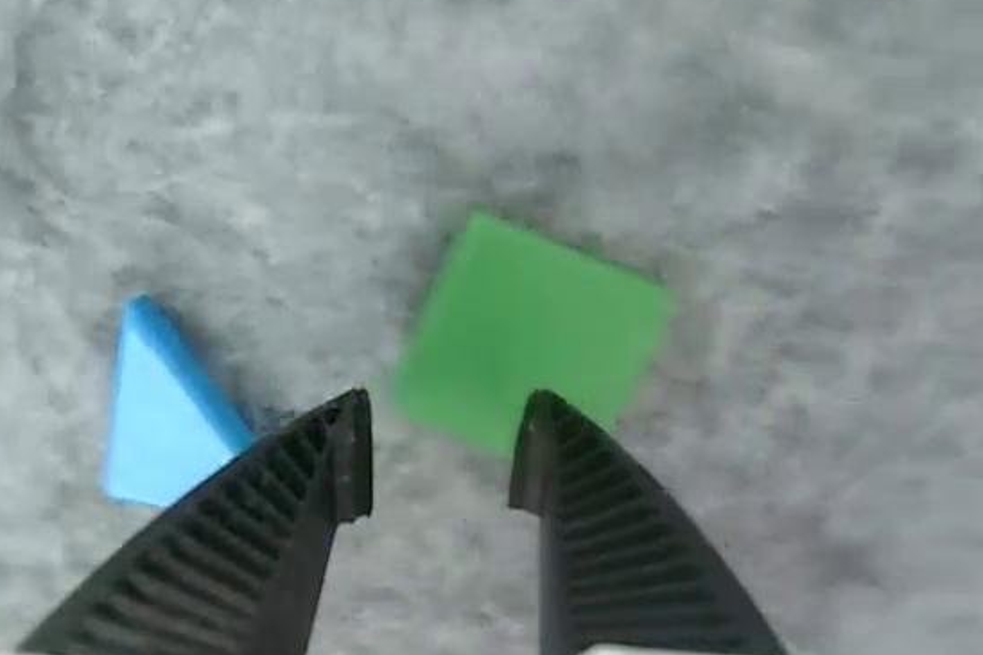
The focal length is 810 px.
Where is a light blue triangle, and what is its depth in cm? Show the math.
Location: (162, 406)
Endpoints: (112, 397), (245, 411)
Size in pixels = √((245 − 112)² + (411 − 397)²) = 134 px
True size ≈ 2.2 cm
Depth = focal length × true size ÷ size in pixels = 810 × 2.2 ÷ 134 = 13.3 cm
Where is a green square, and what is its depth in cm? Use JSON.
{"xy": [535, 329], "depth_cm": 12.9}
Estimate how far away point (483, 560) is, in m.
0.15
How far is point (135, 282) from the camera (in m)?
0.13
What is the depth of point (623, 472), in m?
0.11
